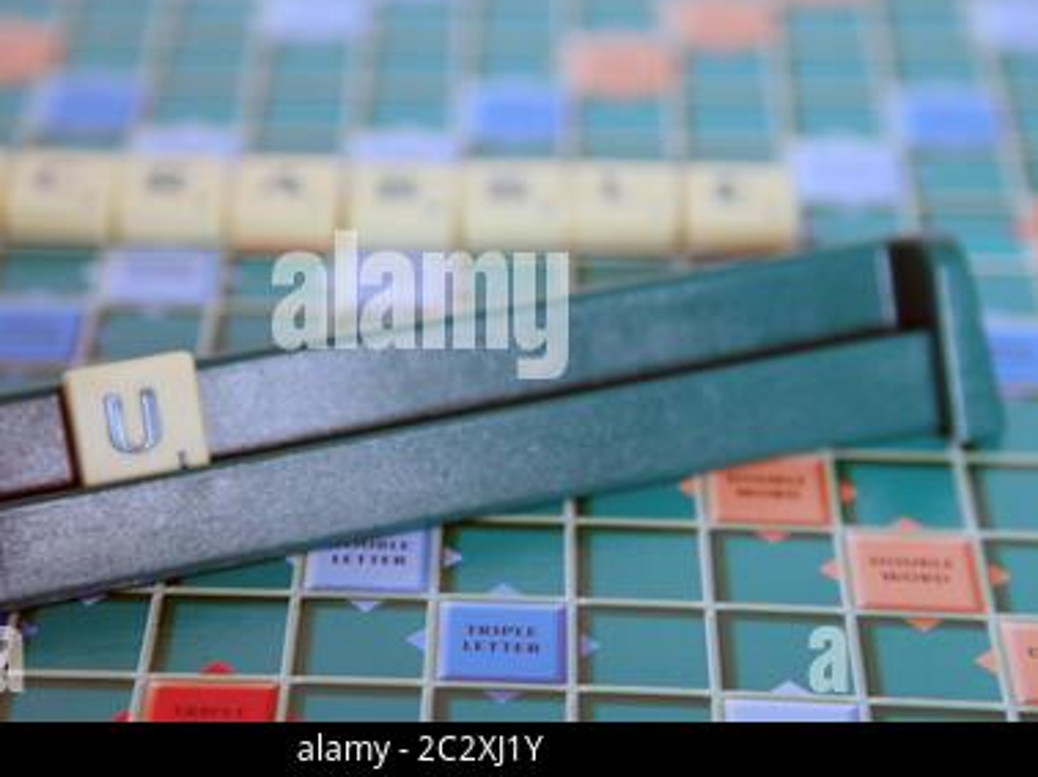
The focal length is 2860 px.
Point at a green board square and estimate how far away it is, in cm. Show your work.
Location: (929, 660)
Edges: (863, 652), (998, 679)
Size in pixels = √((998 − 863)² + (679 − 652)²) = 138 px
Real size ≈ 2.0 cm
Distance from the camera = focal length × real size ÷ size in pixels = 2860 × 2.0 ÷ 138 = 41.4 cm
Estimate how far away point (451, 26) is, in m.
0.540
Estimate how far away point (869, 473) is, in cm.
44.6
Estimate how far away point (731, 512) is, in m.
0.438
